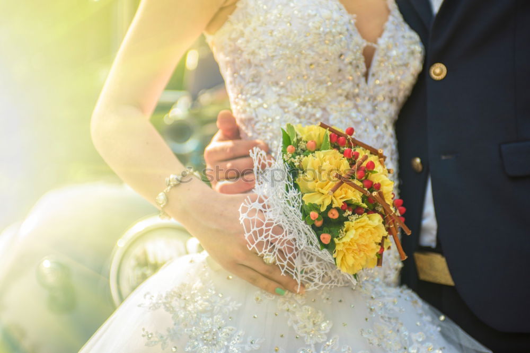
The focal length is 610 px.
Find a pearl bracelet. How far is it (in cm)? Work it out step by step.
Pixel: (169, 185)
Endpoints: (158, 216), (187, 167)
Apparent size = √((187 - 158)² + (216 - 167)²) = 57 px
True size ≈ 8.0 cm
Depth = focal length · true size / apparent size = 610 · 8.0 / 57 = 85.6 cm
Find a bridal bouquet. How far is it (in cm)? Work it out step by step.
Pixel: (323, 205)
Endpoints: (291, 124), (354, 282)
Apparent size = √((354 - 291)² + (282 - 124)²) = 170 px
True size ≈ 21.7 cm
Depth = focal length · true size / apparent size = 610 · 21.7 / 170 = 77.9 cm
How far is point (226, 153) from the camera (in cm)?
95.2
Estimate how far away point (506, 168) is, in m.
0.93
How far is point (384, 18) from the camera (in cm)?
102.0
